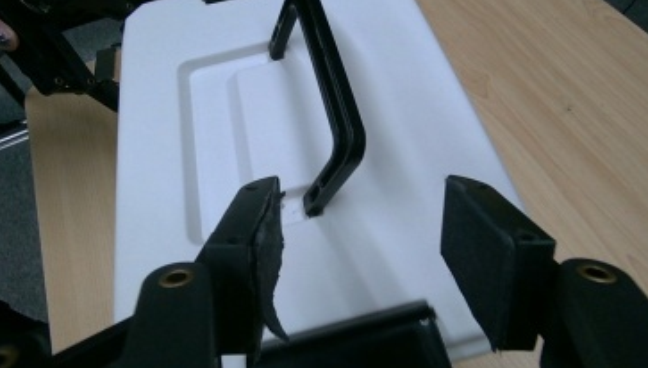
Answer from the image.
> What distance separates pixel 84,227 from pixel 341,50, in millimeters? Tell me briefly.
Between pixel 84,227 and pixel 341,50, the distance is 276 mm.
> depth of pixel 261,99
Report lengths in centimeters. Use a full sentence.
Relative to the camera, pixel 261,99 sits at a depth of 20.7 cm.
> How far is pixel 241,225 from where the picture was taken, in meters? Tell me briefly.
Pixel 241,225 lies at roughly 0.077 m from the camera.
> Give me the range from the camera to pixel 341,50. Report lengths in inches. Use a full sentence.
The estimated depth of pixel 341,50 from the camera is 8.4 in.
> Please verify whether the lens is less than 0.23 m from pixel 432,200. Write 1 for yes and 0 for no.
1
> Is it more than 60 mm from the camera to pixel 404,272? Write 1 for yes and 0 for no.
1
